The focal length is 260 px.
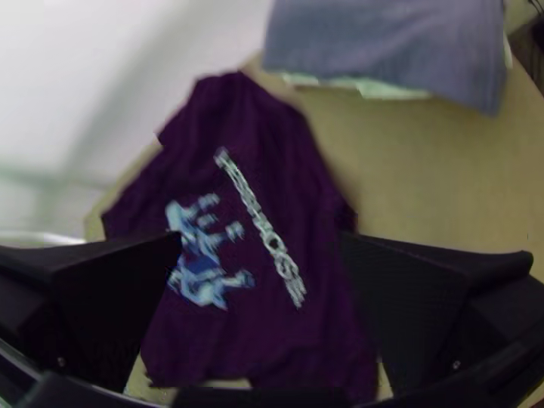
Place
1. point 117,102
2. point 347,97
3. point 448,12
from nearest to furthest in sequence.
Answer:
point 448,12 < point 347,97 < point 117,102

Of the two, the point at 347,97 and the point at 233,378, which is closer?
the point at 347,97

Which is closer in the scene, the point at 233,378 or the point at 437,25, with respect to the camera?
the point at 437,25

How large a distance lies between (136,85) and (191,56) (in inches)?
5.58

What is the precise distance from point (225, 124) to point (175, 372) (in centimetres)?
53.4

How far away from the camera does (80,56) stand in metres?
0.338

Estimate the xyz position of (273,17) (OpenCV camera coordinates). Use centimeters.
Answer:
(0.5, -25.2, 28.7)

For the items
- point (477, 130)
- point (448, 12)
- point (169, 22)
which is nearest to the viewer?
point (448, 12)

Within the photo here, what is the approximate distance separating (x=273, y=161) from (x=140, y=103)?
0.394 metres

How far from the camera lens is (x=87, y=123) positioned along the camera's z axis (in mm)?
504

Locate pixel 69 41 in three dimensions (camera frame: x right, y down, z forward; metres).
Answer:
(-0.378, -0.287, 0.296)

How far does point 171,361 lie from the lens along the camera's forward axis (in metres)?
0.471

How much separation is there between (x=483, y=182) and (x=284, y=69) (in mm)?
299

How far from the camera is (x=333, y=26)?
0.253 metres

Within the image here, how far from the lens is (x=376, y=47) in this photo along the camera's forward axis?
0.765 feet

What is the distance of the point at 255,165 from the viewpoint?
37.8 cm

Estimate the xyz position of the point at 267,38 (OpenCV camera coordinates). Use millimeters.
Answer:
(-5, -228, 307)

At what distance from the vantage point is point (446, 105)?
0.258 meters

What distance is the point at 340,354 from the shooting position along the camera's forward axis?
298mm

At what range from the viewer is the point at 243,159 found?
0.392m

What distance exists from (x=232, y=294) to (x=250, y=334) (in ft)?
0.239

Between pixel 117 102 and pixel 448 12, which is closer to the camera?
pixel 448 12

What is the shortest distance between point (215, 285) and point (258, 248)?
0.110 metres
